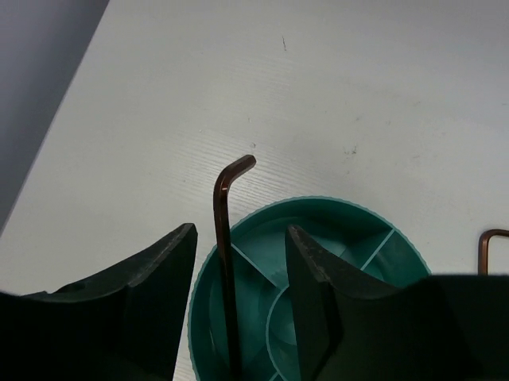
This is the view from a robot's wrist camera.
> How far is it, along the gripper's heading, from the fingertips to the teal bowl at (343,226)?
Looks like 3.9 cm.
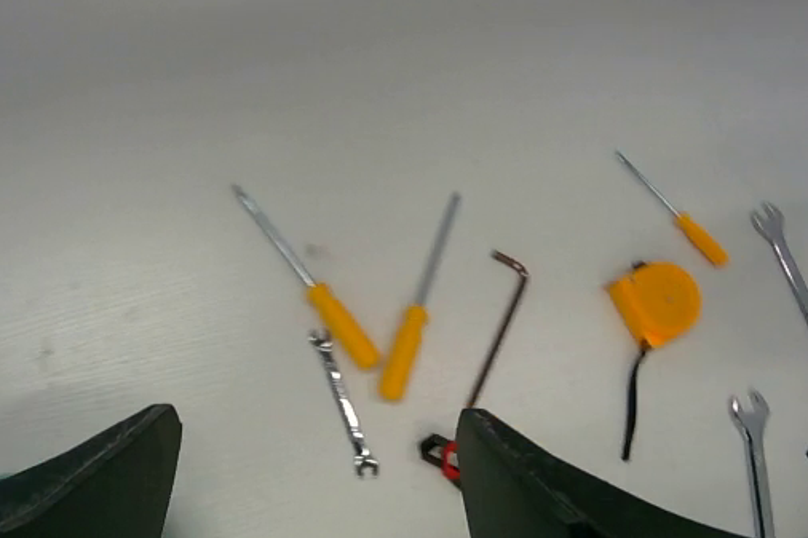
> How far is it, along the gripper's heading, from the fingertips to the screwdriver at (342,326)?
Looks like 19.9 cm.
